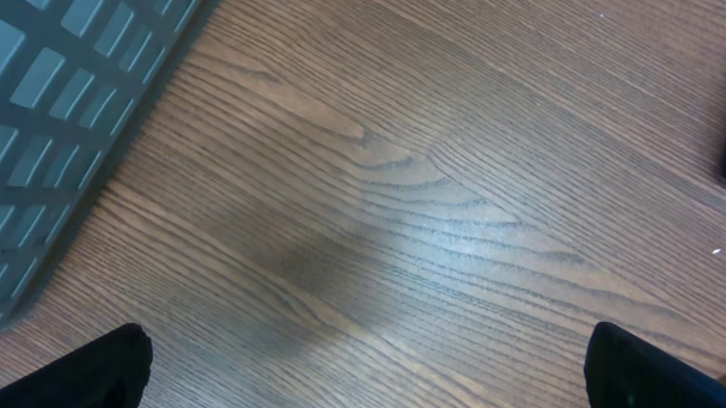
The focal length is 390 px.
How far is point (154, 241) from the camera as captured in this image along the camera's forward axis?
27.7cm

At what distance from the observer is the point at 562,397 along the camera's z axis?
0.285 metres

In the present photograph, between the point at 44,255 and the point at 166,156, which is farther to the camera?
the point at 166,156

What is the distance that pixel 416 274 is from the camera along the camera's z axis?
0.285m

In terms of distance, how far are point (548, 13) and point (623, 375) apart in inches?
11.98

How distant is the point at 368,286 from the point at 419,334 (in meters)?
0.051

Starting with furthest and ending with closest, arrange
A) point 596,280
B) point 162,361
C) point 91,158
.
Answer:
point 596,280, point 162,361, point 91,158

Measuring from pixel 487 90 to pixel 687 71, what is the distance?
6.38 inches

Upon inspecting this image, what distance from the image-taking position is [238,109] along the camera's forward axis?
0.286m

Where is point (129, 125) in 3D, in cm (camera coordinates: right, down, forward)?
(-15.3, -5.2, 25.3)

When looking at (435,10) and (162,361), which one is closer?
(162,361)

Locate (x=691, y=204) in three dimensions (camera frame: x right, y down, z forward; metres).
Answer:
(0.255, 0.000, 0.300)

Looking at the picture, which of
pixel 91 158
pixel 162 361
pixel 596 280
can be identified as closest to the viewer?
pixel 91 158

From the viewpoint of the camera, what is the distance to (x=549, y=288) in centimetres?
29.0

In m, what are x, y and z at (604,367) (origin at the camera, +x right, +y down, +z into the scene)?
(0.054, 0.036, 0.085)

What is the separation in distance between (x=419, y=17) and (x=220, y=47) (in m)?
0.152

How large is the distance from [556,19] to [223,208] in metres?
0.294

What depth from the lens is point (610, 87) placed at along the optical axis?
0.992 ft

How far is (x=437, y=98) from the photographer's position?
0.967 ft

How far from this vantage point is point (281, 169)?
0.936ft

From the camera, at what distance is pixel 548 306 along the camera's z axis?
28.9 cm

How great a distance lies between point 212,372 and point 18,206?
0.159 m

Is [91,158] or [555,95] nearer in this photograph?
[91,158]
